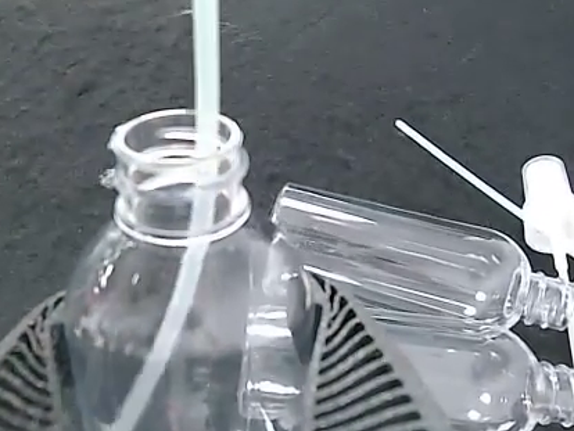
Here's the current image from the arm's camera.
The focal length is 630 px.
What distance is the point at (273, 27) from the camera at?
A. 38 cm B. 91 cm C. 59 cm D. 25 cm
A
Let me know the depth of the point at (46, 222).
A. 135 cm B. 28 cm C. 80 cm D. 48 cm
B
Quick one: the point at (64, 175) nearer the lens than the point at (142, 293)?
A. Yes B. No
B
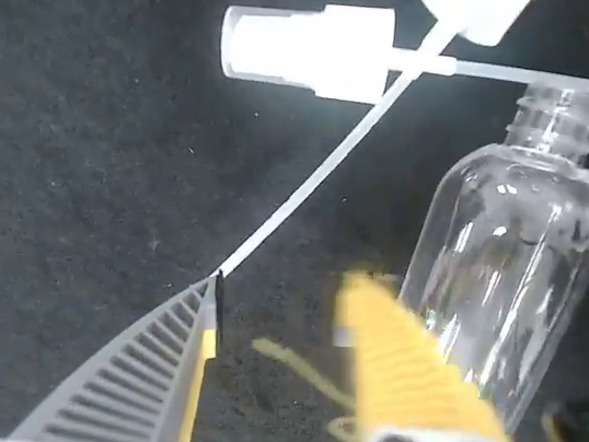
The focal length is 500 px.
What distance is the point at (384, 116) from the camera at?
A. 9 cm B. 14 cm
B
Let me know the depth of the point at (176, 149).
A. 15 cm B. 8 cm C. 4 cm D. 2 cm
A
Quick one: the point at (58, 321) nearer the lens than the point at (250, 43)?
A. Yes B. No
B
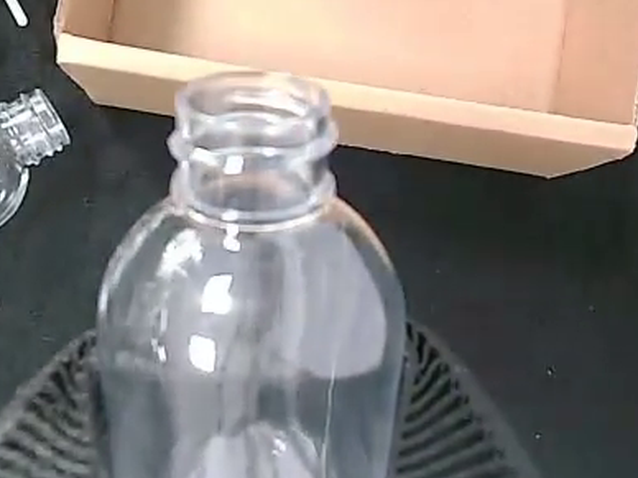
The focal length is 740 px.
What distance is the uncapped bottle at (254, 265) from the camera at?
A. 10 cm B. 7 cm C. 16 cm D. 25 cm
A
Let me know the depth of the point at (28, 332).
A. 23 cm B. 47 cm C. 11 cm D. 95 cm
A
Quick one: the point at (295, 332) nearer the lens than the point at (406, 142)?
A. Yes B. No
A
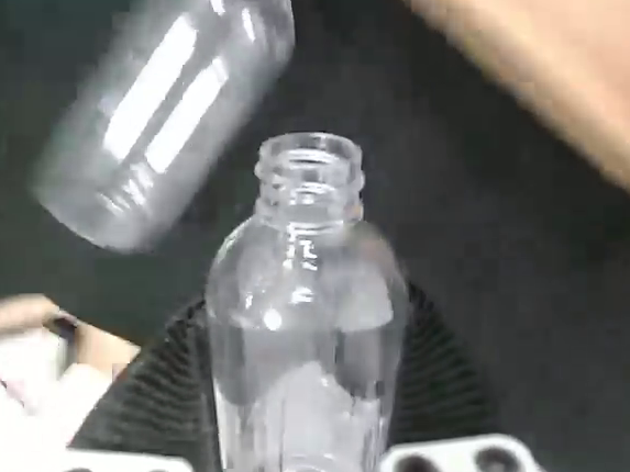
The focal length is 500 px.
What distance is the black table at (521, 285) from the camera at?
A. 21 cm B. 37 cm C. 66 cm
A
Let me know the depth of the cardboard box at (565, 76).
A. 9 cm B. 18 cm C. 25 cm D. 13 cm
D
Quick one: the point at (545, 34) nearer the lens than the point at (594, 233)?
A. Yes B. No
A
